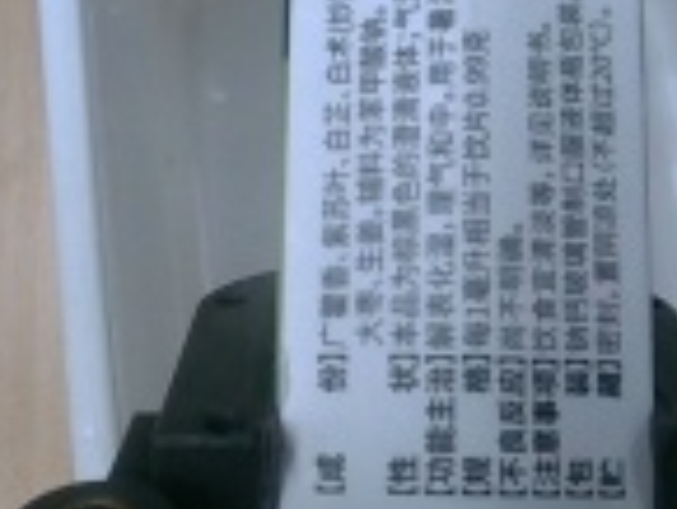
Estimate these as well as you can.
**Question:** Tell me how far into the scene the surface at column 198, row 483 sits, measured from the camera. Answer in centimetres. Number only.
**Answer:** 8.0

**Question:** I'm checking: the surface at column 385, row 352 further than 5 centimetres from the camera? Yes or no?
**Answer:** yes

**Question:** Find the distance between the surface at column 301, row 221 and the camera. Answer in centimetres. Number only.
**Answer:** 8.7

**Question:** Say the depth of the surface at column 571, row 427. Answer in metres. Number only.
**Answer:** 0.082

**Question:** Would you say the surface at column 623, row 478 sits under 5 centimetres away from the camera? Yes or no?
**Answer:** no

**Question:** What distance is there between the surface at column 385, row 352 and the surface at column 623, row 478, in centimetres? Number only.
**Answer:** 2.2

